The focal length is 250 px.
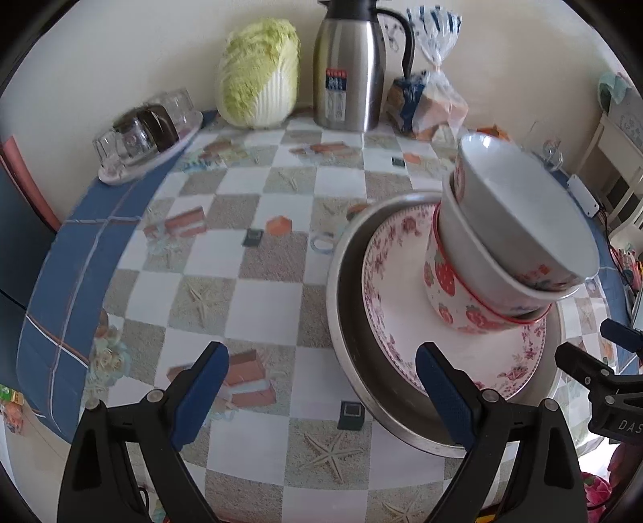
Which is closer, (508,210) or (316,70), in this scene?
(508,210)

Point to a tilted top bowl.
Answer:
(519,209)

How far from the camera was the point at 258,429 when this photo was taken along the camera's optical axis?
167 millimetres

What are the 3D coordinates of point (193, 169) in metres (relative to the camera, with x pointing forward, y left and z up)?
(0.332, 0.204, 0.172)

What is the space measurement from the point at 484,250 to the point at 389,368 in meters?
0.09

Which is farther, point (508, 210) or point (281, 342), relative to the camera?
point (281, 342)

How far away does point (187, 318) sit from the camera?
21.4 centimetres

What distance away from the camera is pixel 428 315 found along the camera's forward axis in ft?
0.61

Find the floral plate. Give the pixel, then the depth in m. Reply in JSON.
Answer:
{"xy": [406, 322], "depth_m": 0.179}

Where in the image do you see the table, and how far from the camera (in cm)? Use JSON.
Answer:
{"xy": [208, 260], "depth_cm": 24.7}

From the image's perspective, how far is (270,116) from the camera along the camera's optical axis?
1.156 ft

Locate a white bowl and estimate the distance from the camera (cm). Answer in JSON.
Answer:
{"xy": [461, 237], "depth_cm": 11.1}

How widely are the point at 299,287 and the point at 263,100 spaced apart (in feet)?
1.04

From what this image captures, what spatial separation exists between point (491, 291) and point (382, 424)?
0.311 feet

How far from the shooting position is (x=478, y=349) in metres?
0.17

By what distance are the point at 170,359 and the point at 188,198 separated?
0.721 feet

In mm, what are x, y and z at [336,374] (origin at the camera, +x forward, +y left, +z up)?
(192, -13, -81)

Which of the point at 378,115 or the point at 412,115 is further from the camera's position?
the point at 378,115

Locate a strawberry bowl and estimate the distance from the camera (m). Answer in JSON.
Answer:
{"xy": [445, 290], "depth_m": 0.141}

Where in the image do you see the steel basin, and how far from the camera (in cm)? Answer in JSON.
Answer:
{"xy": [353, 362], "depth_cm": 14.0}

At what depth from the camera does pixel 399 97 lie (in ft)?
1.13

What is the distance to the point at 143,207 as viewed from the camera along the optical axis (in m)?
0.29

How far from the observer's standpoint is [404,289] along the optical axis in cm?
19.8
